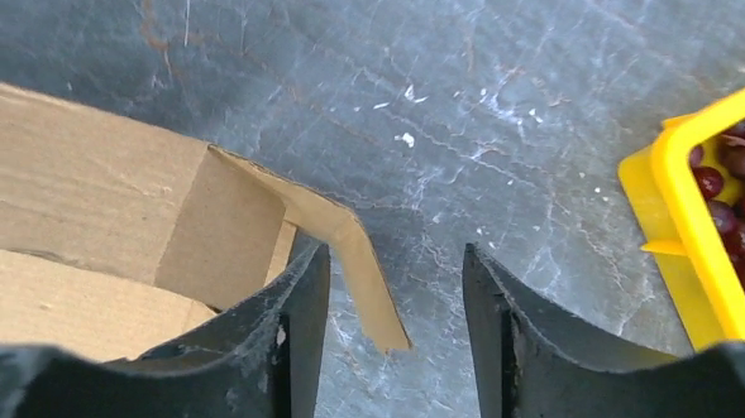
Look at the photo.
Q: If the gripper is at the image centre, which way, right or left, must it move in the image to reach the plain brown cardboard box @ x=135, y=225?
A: left
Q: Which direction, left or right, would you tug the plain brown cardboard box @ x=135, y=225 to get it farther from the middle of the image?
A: left
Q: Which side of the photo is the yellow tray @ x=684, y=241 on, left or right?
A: right
